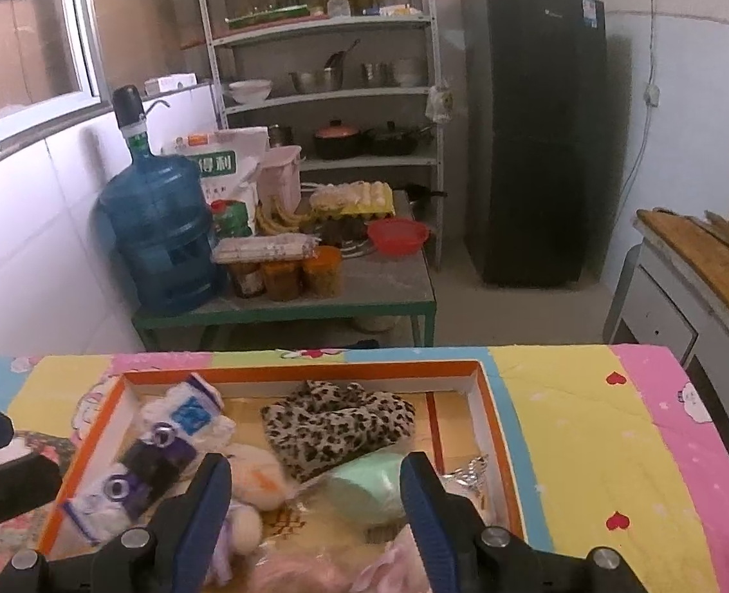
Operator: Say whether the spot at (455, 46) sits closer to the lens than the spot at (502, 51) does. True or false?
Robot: False
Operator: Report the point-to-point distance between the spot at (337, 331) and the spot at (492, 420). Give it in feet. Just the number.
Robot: 4.5
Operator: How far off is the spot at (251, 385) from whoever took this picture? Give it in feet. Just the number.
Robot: 1.0
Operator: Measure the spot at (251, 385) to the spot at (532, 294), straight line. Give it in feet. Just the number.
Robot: 6.1
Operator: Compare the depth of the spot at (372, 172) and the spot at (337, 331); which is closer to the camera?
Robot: spot at (337, 331)
